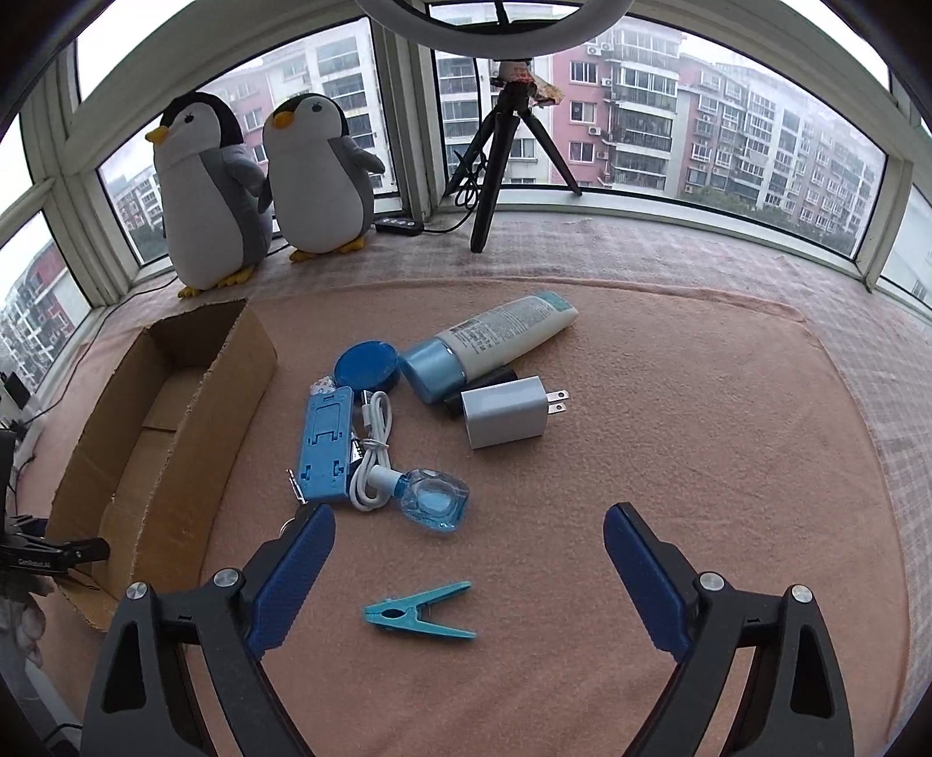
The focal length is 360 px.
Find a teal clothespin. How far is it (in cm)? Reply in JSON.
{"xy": [393, 613], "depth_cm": 15.6}
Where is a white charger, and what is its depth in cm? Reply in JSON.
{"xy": [512, 411], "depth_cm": 19.6}
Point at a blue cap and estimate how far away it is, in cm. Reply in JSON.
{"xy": [431, 369], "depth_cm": 22.6}
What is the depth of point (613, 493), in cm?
19.4
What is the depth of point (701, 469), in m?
0.195
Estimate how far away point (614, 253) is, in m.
0.358
